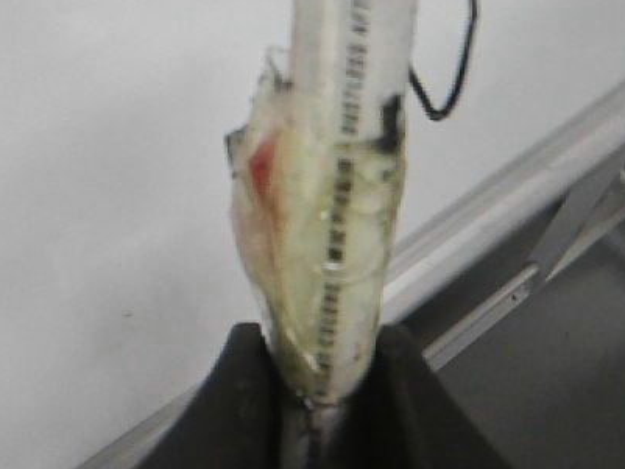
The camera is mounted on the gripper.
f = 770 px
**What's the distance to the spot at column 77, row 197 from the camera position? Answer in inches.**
6.1 in

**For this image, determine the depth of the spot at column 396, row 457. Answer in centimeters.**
9.0 cm

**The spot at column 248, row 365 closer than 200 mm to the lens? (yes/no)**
yes

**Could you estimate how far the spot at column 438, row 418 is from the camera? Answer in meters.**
0.091 m

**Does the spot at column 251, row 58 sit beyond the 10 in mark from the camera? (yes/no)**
no

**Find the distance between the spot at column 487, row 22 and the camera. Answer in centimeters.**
20.2 cm

